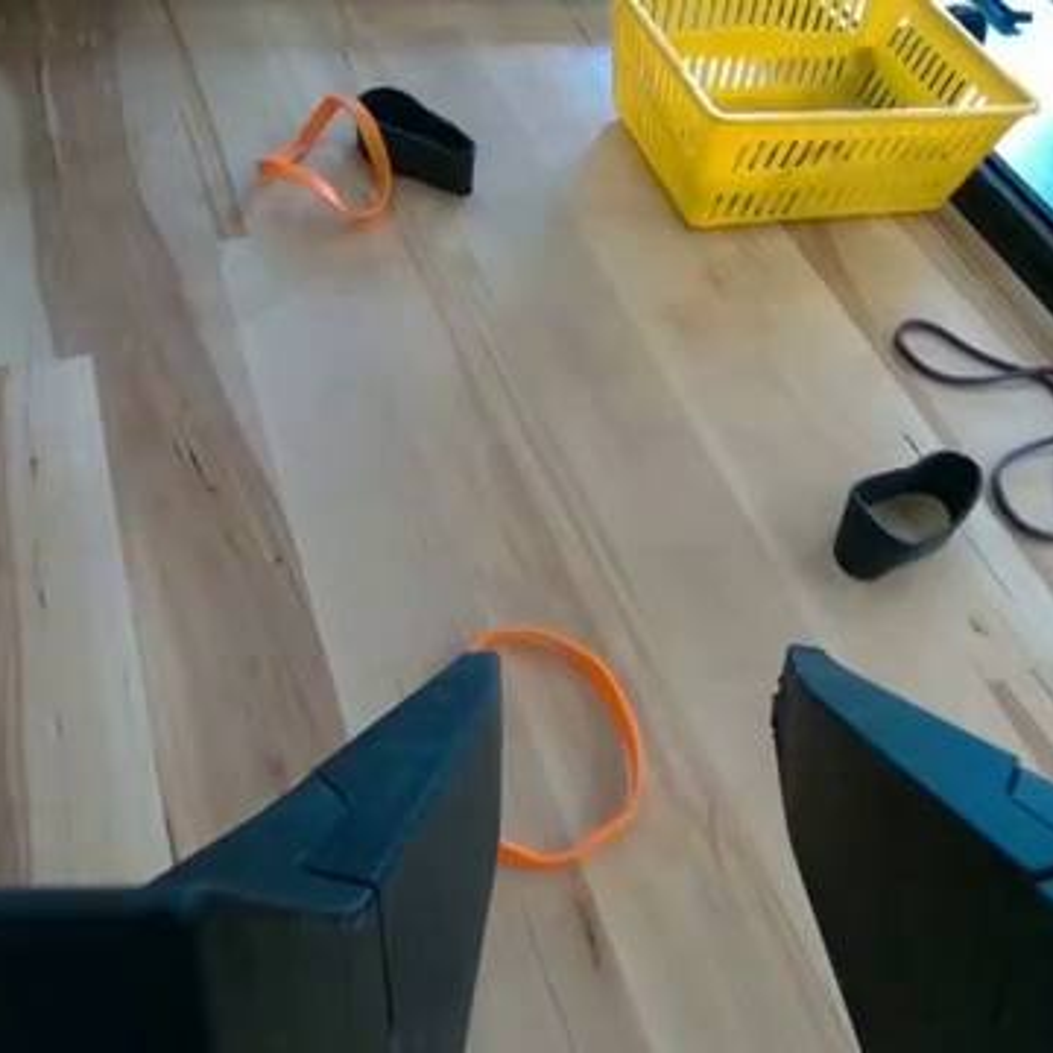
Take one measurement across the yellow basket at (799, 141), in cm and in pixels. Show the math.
Physical span ~ 16.2 cm
Edges: (621, 114), (1031, 114)
Apparent span = 1031 - 621 = 410 px
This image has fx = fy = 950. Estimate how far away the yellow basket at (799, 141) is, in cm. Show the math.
Distance = focal length * physical span / apparent span = 950 * 16.2 / 410 = 37.5 cm
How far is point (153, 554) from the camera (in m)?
0.25
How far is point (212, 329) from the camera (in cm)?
30.3
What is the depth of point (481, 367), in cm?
31.4
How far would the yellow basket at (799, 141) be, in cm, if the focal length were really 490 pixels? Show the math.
Distance = focal length * physical span / apparent span = 490 * 16.2 / 410 = 19.4 cm
